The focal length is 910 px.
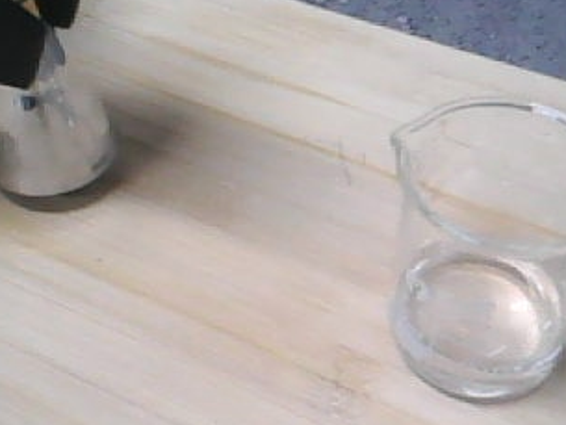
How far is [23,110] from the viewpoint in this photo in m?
0.25

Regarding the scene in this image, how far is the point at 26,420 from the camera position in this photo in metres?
0.22

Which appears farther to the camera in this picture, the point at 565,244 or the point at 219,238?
the point at 219,238

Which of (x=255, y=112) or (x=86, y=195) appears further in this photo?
(x=255, y=112)

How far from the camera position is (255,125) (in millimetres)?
297

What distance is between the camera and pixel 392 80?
0.31 meters

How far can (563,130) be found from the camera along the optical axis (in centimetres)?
21.1

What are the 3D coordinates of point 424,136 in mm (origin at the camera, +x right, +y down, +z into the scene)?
(33, -18, 212)

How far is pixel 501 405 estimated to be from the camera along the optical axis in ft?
0.74

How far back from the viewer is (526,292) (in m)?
0.20

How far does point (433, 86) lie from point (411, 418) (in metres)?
0.13

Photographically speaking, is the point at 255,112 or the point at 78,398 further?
the point at 255,112

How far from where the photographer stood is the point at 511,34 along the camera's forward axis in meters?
0.36

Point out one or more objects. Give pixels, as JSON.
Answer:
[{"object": "beaker", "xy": [501, 249]}]

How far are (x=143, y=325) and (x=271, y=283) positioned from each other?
0.04 metres

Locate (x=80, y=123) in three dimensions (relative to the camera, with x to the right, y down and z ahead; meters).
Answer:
(-0.058, -0.026, 0.260)

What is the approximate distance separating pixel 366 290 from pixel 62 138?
3.75 inches

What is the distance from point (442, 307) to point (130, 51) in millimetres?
166
